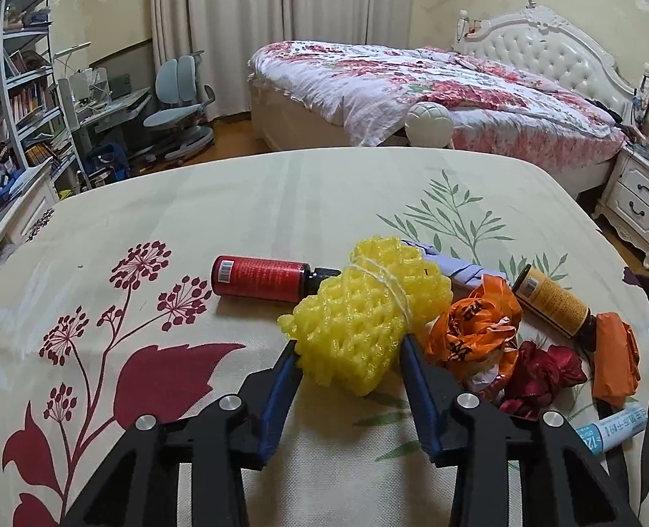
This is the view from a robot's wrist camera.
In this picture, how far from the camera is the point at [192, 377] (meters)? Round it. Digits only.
0.13

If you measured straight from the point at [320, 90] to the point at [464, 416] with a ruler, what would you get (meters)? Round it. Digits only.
0.86

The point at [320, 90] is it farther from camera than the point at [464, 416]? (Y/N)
Y

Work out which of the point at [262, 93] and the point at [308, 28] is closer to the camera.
point at [262, 93]

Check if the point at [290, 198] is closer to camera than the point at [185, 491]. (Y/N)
N

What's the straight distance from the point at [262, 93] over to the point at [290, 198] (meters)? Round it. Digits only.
1.63

